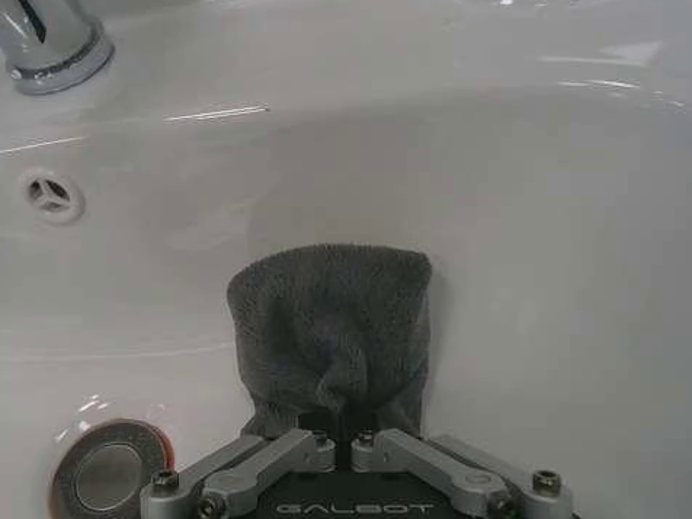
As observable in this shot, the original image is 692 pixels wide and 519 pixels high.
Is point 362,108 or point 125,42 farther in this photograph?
point 125,42

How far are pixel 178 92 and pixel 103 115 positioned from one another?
0.108 feet

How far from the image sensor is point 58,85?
0.248m

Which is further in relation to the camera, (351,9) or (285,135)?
(351,9)

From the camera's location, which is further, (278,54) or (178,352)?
(178,352)

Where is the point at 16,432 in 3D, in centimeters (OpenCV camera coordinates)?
(-17.1, 9.0, 27.6)

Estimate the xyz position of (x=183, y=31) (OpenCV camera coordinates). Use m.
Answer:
(-0.075, -0.106, 0.263)

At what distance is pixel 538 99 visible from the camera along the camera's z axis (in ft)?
0.656

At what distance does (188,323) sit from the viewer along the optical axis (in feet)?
0.900

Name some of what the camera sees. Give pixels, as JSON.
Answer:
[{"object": "small dark grey folded towel", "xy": [332, 329]}]

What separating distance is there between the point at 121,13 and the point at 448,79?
17.0 centimetres

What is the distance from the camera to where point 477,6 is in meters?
0.236

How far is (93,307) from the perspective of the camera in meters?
0.273

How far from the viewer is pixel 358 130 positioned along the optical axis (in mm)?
214

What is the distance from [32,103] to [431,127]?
0.582ft

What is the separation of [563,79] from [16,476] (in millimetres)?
299

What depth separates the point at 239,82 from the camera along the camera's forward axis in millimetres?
234

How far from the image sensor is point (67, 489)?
259mm
